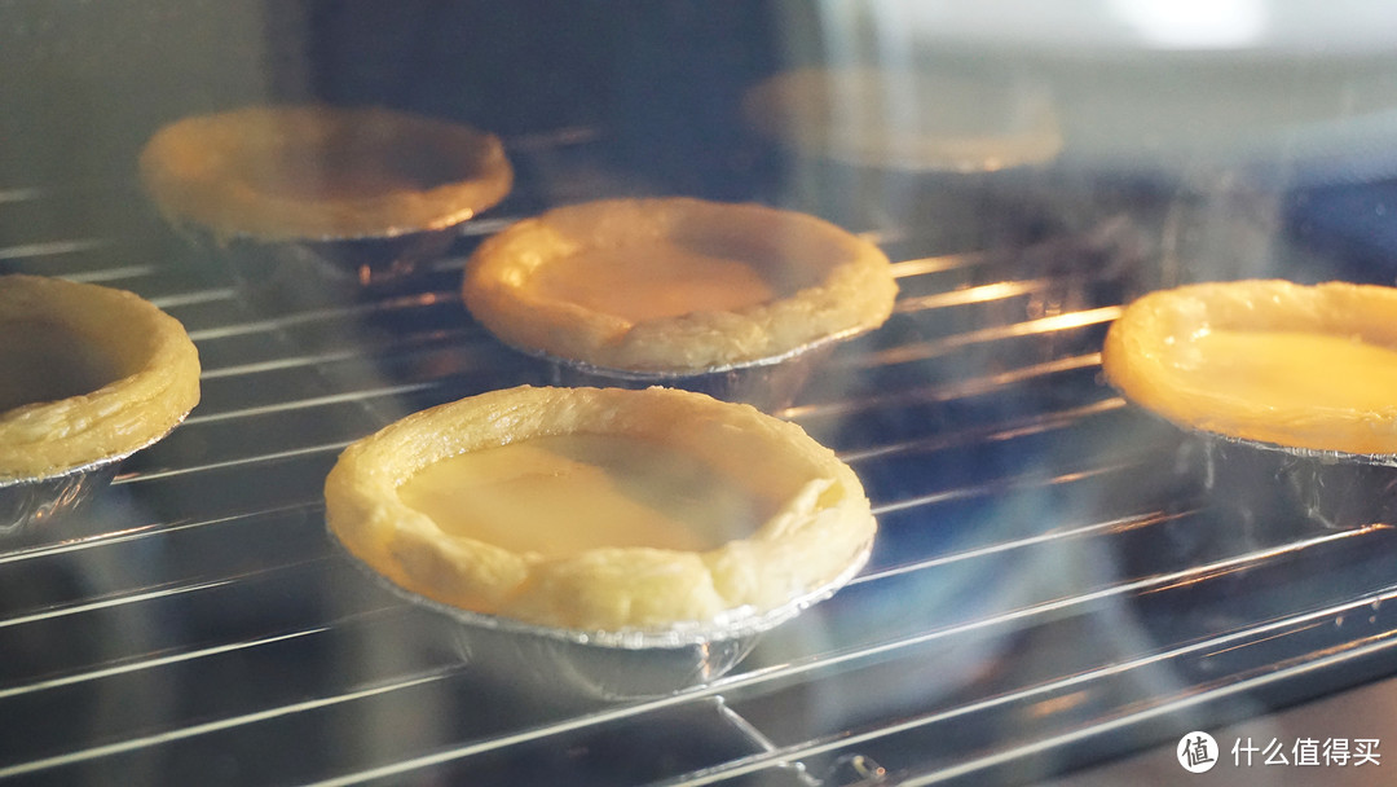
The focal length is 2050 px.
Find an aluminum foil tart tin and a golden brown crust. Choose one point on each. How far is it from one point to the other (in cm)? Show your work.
Aluminum foil tart tin: at (608, 651), depth ≈ 27.0 cm
Golden brown crust: at (607, 572), depth ≈ 26.6 cm
Difference across the image ≈ 1.1 cm
Depth difference = 27.0 - 26.6 = 0.4 cm
Distance = √(difference across the image² + depth difference²) = √(1.1² + 0.4²) = 1.2 cm
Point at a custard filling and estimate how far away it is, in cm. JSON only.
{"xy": [586, 497], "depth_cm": 29.7}
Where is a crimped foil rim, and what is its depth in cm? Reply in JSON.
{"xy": [630, 633], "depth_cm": 26.5}
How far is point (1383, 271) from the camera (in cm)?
39.4
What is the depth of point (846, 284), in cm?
35.3
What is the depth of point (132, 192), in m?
0.358
